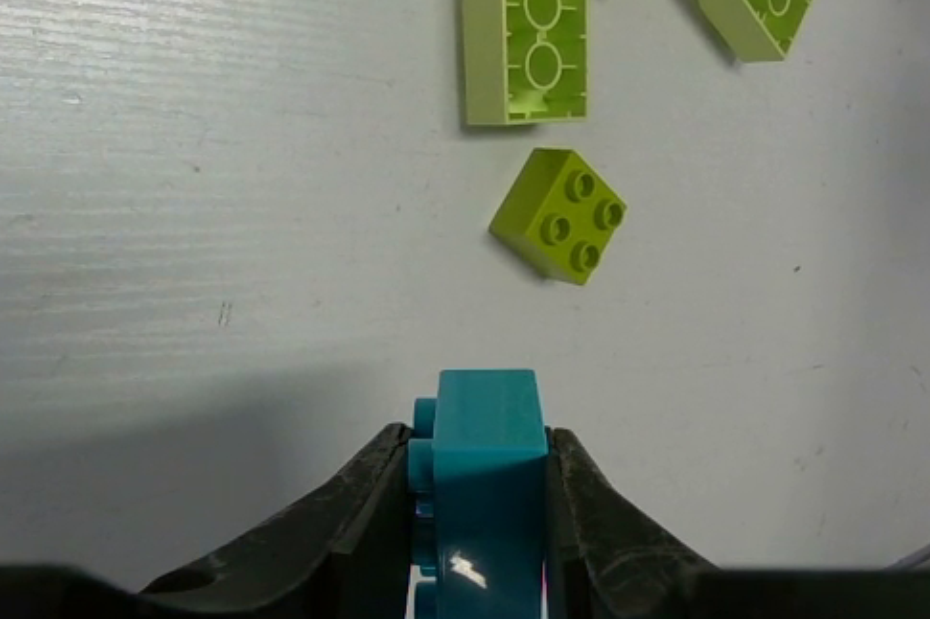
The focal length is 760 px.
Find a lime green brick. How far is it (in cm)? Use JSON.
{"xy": [557, 219], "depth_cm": 22.8}
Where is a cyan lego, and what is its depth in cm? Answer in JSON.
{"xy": [476, 457], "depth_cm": 12.4}
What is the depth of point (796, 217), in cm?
34.4
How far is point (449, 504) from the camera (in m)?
0.13
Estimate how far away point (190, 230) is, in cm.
18.6
